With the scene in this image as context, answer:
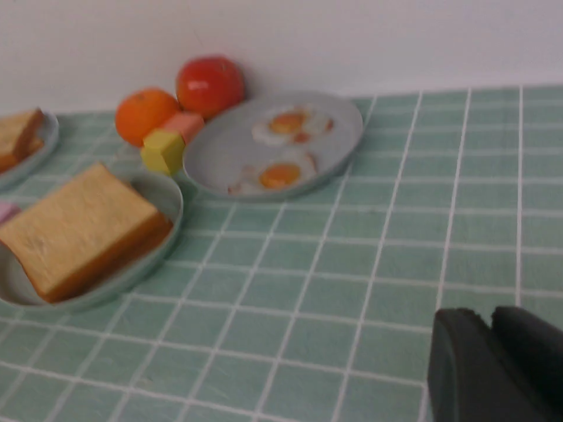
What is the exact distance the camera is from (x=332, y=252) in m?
0.425

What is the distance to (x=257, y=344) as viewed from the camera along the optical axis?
0.371 m

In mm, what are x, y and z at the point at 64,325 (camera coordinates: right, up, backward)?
(-177, -94, -430)

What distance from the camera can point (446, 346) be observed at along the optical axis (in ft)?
0.318

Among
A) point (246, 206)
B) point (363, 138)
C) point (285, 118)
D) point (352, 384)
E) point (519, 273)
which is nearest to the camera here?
point (352, 384)

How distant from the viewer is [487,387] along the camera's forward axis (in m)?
0.088

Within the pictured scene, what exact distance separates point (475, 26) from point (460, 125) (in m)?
0.099

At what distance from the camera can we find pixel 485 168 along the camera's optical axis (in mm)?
462

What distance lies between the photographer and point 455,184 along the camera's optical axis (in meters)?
0.456

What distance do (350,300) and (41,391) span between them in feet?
0.767

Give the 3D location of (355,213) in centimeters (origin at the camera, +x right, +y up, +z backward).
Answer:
(6.3, -0.2, -45.6)

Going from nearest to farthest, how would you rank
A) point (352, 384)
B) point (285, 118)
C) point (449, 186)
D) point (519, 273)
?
1. point (352, 384)
2. point (519, 273)
3. point (449, 186)
4. point (285, 118)

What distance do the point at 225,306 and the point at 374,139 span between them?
0.775 feet

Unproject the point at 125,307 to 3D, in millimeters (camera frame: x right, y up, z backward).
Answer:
(-127, -79, -430)

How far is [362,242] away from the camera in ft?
1.400

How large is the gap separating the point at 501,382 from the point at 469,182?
0.386m

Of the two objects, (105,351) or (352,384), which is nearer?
(352,384)

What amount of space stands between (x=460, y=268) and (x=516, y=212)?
72 millimetres

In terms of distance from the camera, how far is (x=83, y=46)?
68.6 centimetres

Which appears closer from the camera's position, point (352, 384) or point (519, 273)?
point (352, 384)

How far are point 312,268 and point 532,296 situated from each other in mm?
154

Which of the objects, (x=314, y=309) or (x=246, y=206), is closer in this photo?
(x=314, y=309)

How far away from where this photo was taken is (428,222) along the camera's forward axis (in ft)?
1.401
